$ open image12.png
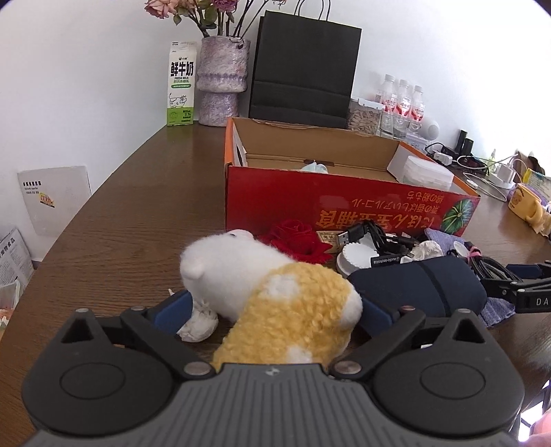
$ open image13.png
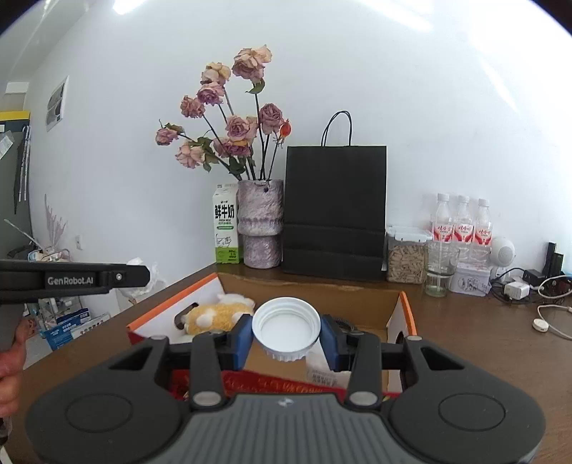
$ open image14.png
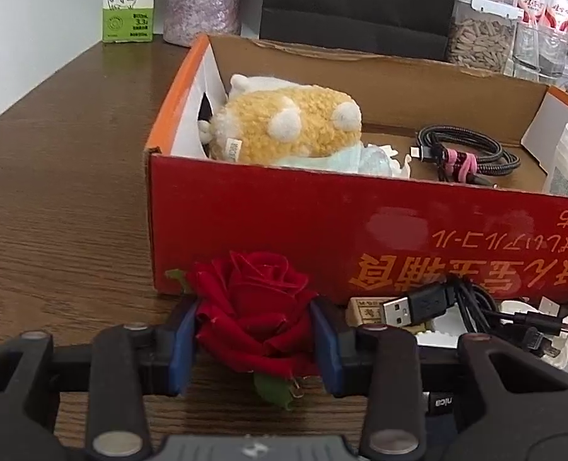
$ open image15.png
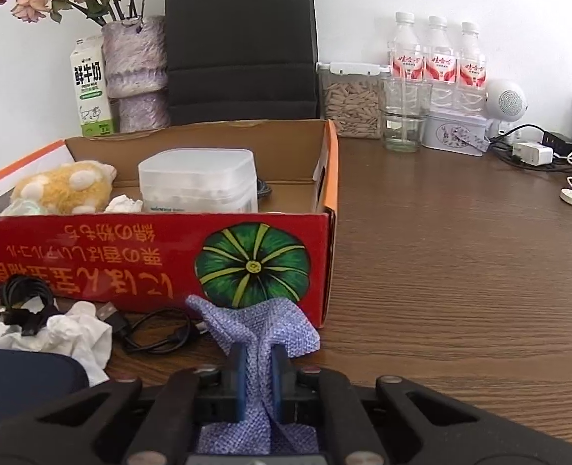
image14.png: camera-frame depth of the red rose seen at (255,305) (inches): 6
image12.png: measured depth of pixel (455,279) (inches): 7
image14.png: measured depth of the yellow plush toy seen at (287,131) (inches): 10
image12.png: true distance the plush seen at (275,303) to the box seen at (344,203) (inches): 6
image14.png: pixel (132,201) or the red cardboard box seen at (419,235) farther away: pixel (132,201)
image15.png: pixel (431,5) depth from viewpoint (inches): 21
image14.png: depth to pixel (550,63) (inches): 22
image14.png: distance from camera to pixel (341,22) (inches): 22
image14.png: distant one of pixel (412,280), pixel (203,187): pixel (412,280)
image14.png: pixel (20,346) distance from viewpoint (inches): 3
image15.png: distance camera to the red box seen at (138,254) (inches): 7
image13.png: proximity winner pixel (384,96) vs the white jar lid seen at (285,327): white jar lid seen at (285,327)
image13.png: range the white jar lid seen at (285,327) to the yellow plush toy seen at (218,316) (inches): 10
